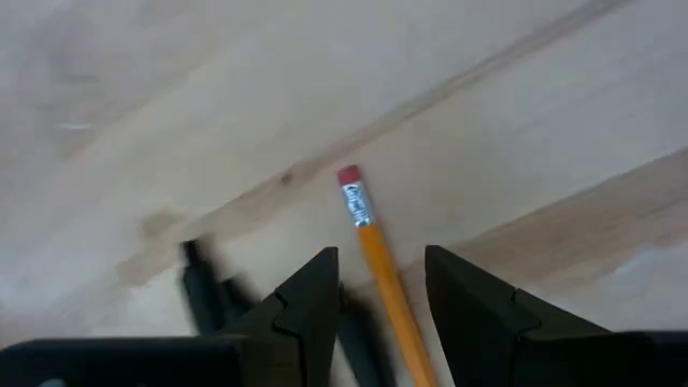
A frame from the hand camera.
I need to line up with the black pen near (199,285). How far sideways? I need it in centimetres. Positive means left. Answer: +6.4
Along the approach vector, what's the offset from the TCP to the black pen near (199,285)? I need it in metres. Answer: 0.011
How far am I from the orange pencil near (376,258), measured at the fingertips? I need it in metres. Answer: 0.006
